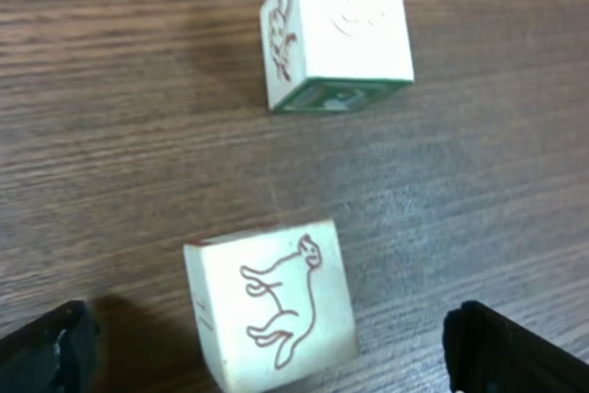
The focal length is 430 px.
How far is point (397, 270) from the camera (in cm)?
12.9
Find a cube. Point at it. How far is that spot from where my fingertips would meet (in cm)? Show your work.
Where the fingertips would meet: at (273, 324), depth: about 9.5 cm
Cube: at (273, 315), depth: about 8.5 cm
Ahead = object depth - fingertip depth = 8.5 - 9.5 = -1.0 cm
Right of the fingertips: about 0.0 cm
Down from the fingertips: about -0.5 cm
Total distance = sqrt(ahead^2 + right^2 + down^2) = sqrt((-1.0)^2 + 0.0^2 + (-0.5)^2) = 1.1 cm
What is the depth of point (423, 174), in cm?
13.7
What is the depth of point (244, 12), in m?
0.12
